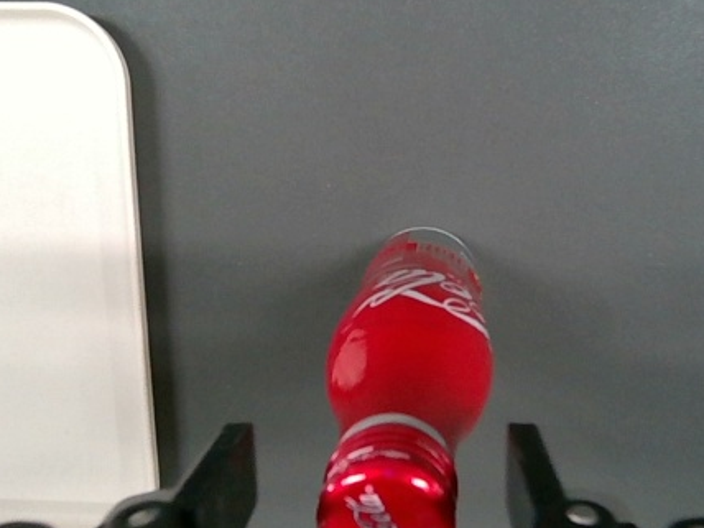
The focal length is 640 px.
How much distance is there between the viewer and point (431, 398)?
0.154 m

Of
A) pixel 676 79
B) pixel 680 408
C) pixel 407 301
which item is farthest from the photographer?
pixel 680 408

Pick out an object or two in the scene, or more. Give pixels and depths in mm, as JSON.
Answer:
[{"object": "coke bottle", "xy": [405, 380], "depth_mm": 158}]

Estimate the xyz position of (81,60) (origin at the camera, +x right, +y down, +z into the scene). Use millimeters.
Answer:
(-124, -95, 300)

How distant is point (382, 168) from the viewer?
0.295 metres

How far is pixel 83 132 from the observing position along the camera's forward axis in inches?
12.10

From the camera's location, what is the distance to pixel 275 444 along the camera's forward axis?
0.332m

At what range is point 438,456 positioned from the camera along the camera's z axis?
0.128m

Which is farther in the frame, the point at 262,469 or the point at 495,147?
the point at 262,469

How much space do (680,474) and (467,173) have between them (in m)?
0.187

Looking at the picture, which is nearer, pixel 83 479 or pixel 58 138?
pixel 58 138

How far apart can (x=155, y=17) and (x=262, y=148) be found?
7.6 centimetres

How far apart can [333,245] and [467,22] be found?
12.1 centimetres

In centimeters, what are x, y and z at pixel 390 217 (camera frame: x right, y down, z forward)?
(1.9, -2.2, 30.0)

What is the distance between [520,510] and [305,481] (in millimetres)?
230

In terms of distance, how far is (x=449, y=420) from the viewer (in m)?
0.152

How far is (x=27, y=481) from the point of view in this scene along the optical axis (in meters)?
0.351

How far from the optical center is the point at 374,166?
0.295 meters
